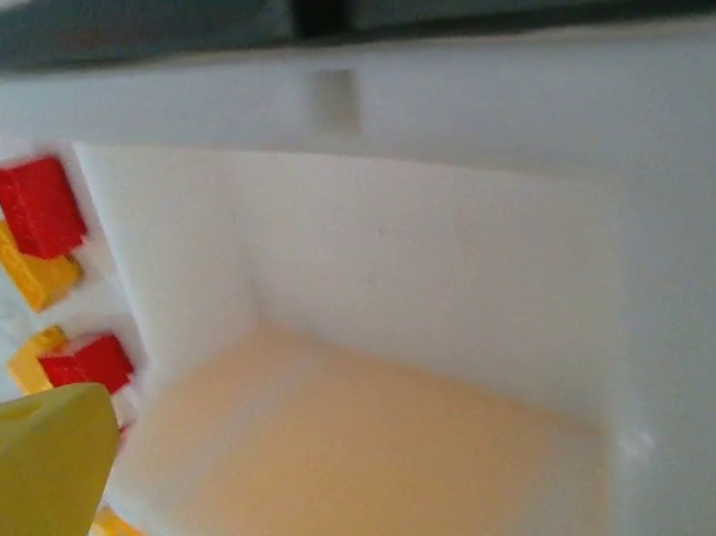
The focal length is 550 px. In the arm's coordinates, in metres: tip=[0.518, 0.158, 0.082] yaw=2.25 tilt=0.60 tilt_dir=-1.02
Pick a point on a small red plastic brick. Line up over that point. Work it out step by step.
Small red plastic brick: pixel (31, 188)
Going straight down, the gripper lands at: (523, 262)
Gap right in the image ≈ -0.248 m
Gap up in the image ≈ -0.027 m (measured in the arm's xy plane; from this camera angle, the point appears above the landing spot)
Image right, in the arm's axes = (cos(yaw), sin(yaw)) = (cos(2.25), sin(2.25)) = (-0.628, 0.778)
Image up, in the arm's axes = (-sin(yaw), cos(yaw)) = (-0.778, -0.628)
Move = gap right × image right + gap up × image up = -0.248 × (-0.628, 0.778) + (-0.027) × (-0.778, -0.628) = (0.177, -0.176) m
Goal = tip + move = (0.518, 0.158) + (0.177, -0.176) = (0.695, -0.018) m
Distance to move = √(0.177² + (-0.176)²) = 0.250 m
Already lined up (within 0.02 m)? 0.250 ≥ 0.02, so no
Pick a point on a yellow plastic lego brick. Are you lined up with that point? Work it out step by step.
Yellow plastic lego brick: pixel (44, 282)
Going straight down, the gripper lands at: (523, 262)
Gap right in the image ≈ -0.255 m
Gap up in the image ≈ -0.082 m
Image right, in the arm's axes = (cos(yaw), sin(yaw)) = (cos(2.25), sin(2.25)) = (-0.628, 0.778)
Image up, in the arm's axes = (-sin(yaw), cos(yaw)) = (-0.778, -0.628)
Move = gap right × image right + gap up × image up = -0.255 × (-0.628, 0.778) + (-0.082) × (-0.778, -0.628) = (0.224, -0.147) m
Goal = tip + move = (0.518, 0.158) + (0.224, -0.147) = (0.742, 0.011) m
Distance to move = √(0.224² + (-0.147)²) = 0.268 m
Lined up (within 0.02 m)? 0.268 ≥ 0.02, so no
